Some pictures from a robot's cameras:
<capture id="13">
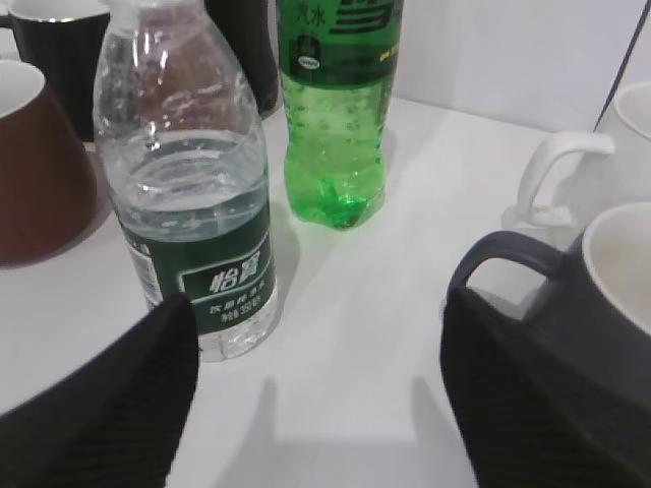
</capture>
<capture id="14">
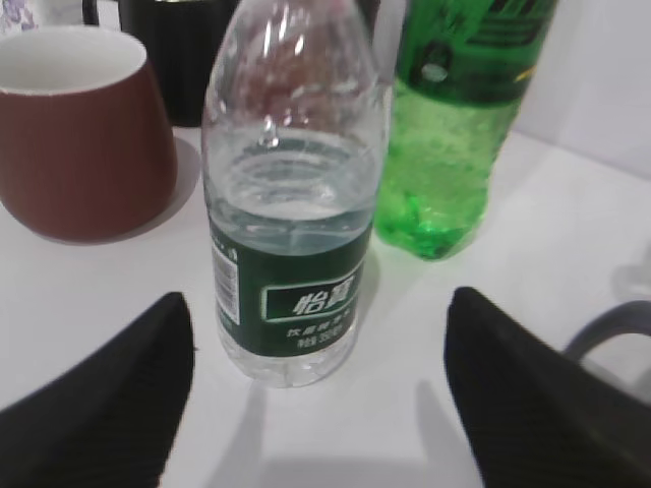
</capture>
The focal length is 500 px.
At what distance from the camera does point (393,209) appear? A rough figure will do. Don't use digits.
Two hundred fifty-three millimetres.
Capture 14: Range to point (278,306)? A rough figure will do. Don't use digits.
One hundred fifty-eight millimetres.
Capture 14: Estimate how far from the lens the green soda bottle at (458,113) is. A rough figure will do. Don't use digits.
Two hundred nine millimetres.
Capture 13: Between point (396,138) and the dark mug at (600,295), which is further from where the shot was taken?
Point (396,138).
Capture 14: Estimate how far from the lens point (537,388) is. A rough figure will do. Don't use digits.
Seventy-nine millimetres.
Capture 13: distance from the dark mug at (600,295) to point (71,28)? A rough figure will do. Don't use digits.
Three hundred twenty millimetres.
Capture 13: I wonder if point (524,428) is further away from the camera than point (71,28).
Nope.
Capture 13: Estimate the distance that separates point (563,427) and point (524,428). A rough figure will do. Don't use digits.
Thirteen millimetres.
